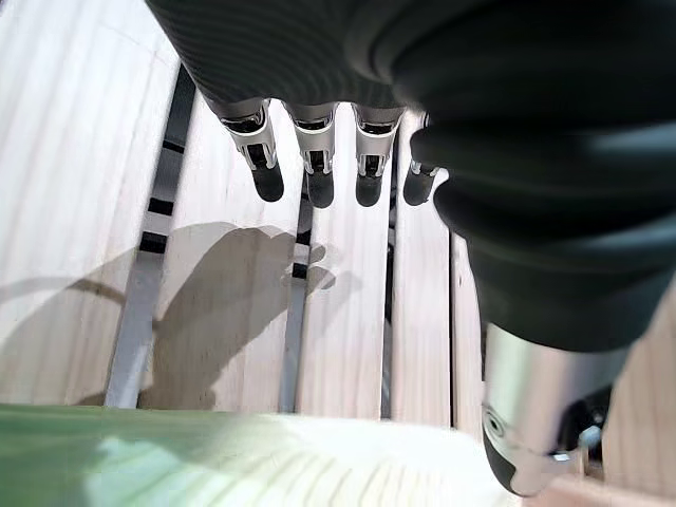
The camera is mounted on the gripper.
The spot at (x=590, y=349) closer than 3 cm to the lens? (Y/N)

N

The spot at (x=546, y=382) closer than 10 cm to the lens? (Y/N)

Y

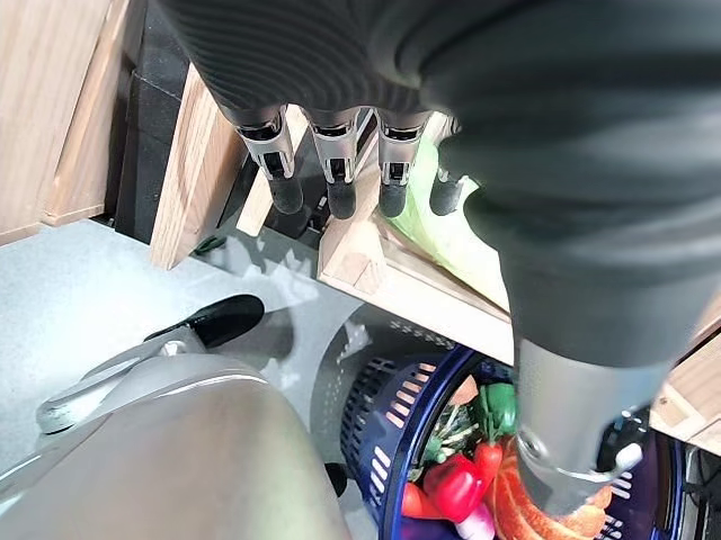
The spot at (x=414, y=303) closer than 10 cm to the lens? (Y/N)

N

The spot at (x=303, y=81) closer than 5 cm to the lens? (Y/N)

N

